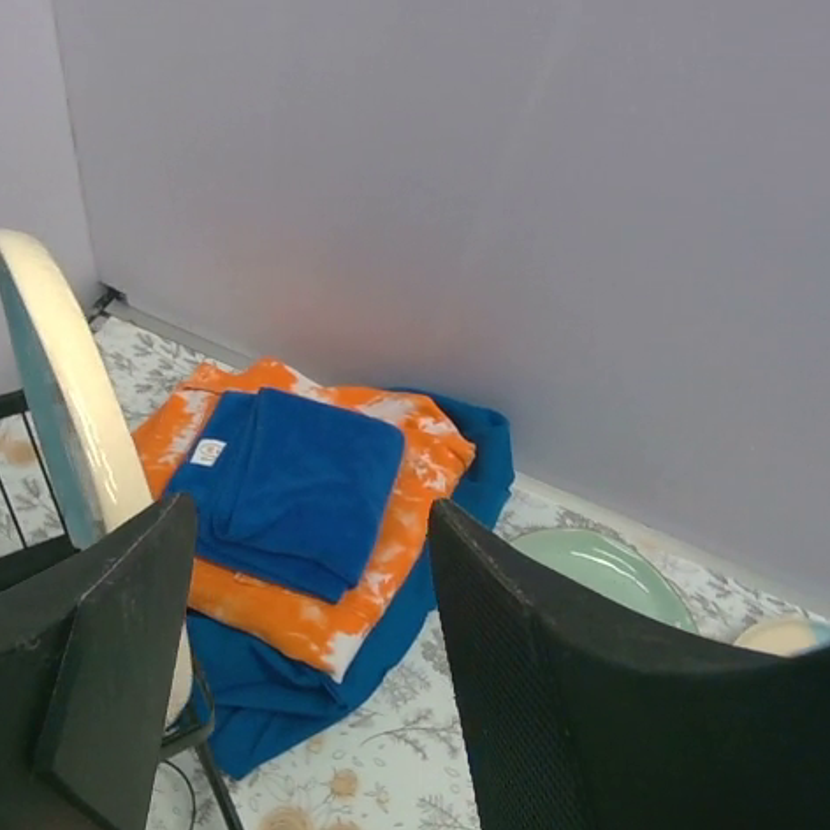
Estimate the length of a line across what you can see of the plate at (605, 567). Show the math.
Actual span ≈ 14.4 cm
Opposite edges: (535, 531), (686, 606)
Span in pixels = √((686 - 535)² + (606 - 531)²) = 169 px
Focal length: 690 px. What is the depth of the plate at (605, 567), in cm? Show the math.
Depth = focal length · actual span / span in pixels = 690 · 14.4 / 169 = 58.8 cm
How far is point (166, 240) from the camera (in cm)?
68.7
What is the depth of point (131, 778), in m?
0.100
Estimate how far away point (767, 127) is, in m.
0.409
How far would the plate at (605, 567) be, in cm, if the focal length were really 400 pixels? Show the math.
Depth = focal length · actual span / span in pixels = 400 · 14.4 / 169 = 34.1 cm
